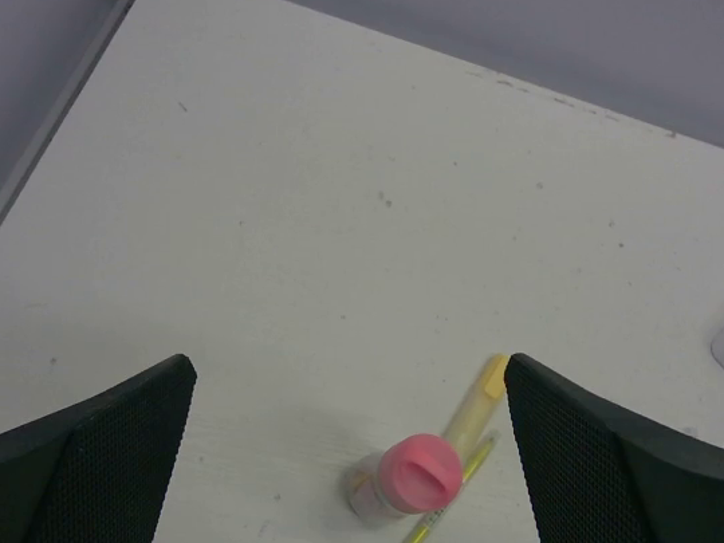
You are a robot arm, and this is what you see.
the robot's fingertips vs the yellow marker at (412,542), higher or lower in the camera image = higher
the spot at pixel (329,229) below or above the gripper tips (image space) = above
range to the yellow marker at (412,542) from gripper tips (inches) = 11
